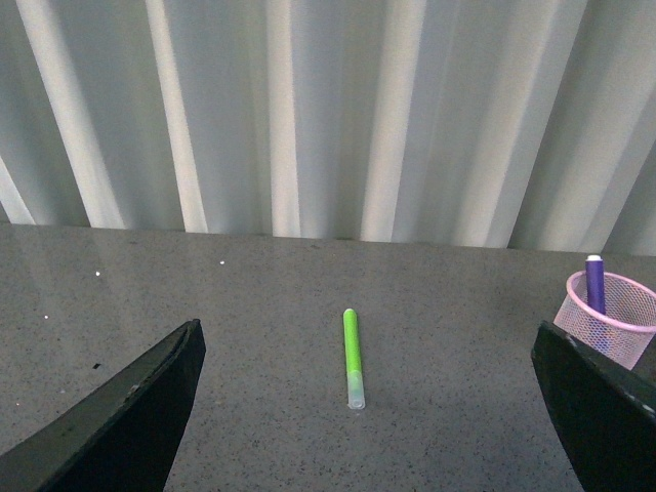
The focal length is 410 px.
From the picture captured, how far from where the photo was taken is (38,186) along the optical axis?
0.66 meters

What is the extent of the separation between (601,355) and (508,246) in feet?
2.18

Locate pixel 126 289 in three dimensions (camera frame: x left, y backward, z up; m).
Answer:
(0.268, -0.544, -0.050)

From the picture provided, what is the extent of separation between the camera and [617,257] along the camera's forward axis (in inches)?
26.70

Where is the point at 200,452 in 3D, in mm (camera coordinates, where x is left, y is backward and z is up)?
(110, -350, -173)

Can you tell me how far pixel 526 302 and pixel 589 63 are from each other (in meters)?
0.33

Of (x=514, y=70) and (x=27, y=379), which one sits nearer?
(x=27, y=379)

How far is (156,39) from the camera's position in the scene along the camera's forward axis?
51.1 cm

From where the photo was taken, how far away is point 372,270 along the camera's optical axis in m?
0.60

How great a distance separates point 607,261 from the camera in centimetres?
66.4

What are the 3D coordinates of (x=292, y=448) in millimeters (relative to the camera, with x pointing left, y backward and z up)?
(31, -356, -172)

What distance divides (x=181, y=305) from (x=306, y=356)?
0.596 feet

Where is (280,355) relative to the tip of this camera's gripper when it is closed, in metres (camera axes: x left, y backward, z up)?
(0.061, -0.349, -0.092)

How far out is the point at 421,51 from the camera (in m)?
0.51

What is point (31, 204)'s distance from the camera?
0.66m

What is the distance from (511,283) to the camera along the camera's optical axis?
0.59 meters

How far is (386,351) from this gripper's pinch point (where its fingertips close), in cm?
37.6

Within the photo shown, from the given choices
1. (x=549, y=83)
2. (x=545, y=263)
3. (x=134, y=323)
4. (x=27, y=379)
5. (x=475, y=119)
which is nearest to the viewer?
(x=27, y=379)

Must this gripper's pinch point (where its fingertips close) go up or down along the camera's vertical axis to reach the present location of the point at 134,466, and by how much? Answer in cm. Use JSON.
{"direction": "down", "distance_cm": 1.7}

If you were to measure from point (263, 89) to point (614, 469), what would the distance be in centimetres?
57.5

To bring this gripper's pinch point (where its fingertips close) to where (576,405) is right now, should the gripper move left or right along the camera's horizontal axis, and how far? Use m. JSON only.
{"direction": "right", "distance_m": 0.043}

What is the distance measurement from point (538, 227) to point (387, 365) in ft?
1.34

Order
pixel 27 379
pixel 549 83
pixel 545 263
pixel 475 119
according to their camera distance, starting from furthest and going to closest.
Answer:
pixel 545 263, pixel 475 119, pixel 549 83, pixel 27 379

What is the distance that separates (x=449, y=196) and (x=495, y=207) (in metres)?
0.08

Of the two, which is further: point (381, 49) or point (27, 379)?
point (381, 49)

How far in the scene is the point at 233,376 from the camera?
0.42 metres
